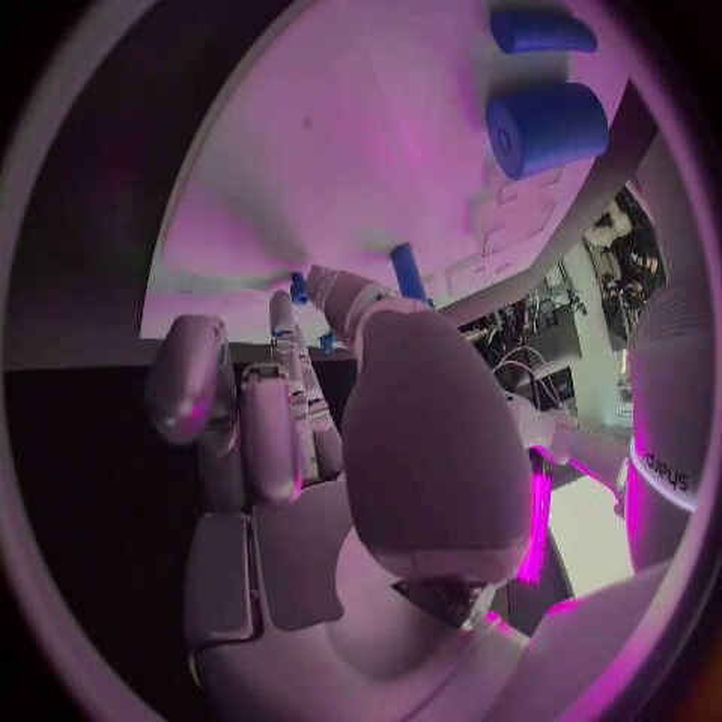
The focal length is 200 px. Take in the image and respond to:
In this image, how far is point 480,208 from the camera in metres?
0.116

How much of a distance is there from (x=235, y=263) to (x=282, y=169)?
0.059 meters

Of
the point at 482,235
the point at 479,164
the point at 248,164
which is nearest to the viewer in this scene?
the point at 248,164

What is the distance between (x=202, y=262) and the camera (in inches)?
3.55

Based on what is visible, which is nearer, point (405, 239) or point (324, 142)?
point (324, 142)

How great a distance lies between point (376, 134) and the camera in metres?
0.061

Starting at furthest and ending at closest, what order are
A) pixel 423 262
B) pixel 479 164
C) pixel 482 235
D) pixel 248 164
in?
pixel 423 262, pixel 482 235, pixel 479 164, pixel 248 164

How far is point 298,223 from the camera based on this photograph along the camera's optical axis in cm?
9.3

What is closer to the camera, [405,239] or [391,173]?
[391,173]

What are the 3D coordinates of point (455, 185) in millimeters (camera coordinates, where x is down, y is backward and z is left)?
(-82, -94, -58)

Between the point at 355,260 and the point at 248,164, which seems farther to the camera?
the point at 355,260

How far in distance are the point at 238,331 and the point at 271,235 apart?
0.441ft

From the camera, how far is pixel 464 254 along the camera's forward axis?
17.6cm

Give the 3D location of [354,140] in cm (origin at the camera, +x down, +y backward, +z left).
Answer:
(-6.8, -6.2, 0.1)

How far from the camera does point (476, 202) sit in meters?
0.110

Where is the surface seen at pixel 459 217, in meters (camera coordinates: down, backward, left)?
(-0.083, -0.123, -0.075)

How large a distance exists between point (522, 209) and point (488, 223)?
0.032 meters

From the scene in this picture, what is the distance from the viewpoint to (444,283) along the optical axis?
237 mm

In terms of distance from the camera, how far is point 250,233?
0.087 metres

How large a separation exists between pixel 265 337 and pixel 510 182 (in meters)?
0.266

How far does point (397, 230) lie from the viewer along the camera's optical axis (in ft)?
0.397

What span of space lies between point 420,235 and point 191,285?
0.160m

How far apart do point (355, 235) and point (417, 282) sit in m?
0.046
